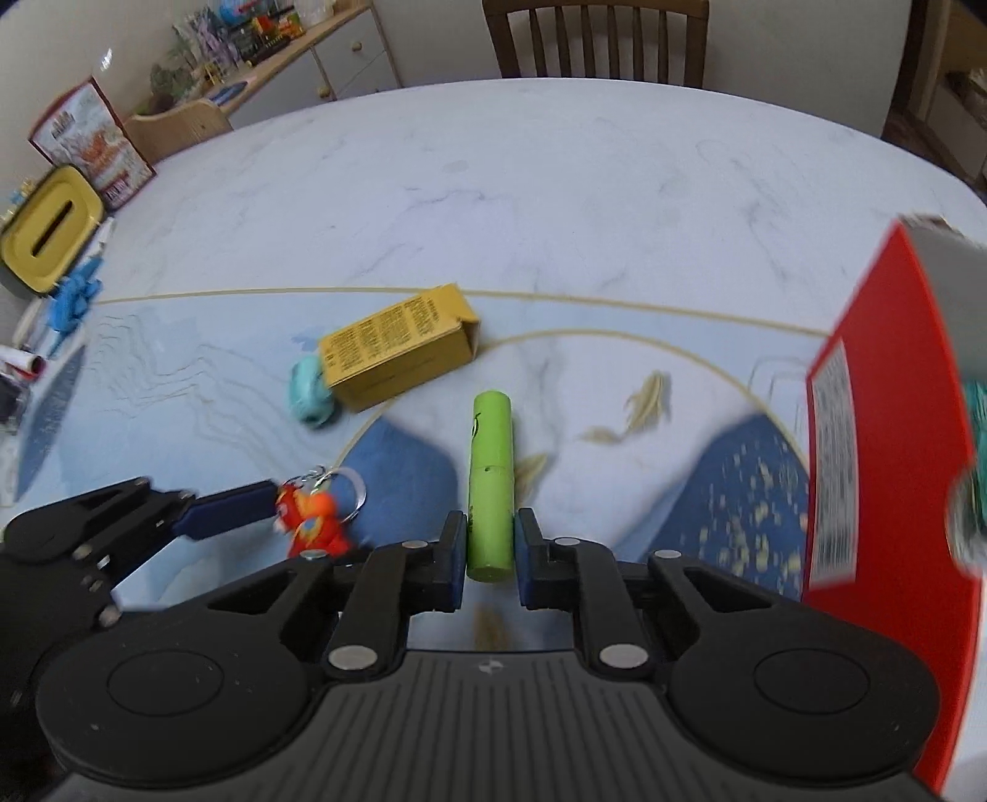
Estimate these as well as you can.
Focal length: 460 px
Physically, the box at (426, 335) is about 7.9 centimetres in length.
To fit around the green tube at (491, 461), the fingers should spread 1.5 centimetres.
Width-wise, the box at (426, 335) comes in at 4.1 centimetres.
